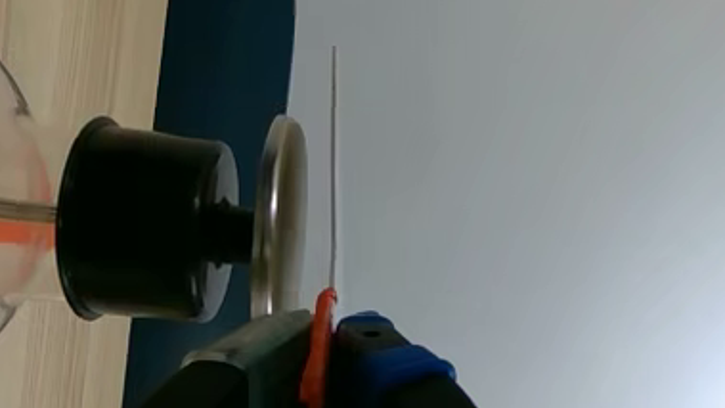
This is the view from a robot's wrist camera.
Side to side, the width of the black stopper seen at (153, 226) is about 3.4 cm.
